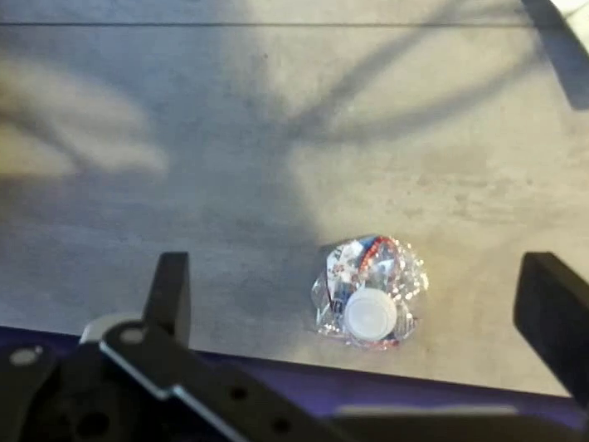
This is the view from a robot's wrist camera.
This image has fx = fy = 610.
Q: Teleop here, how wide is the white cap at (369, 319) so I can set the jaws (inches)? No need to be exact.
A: 1 inch.
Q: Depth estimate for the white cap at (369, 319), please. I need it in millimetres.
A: 345 millimetres.
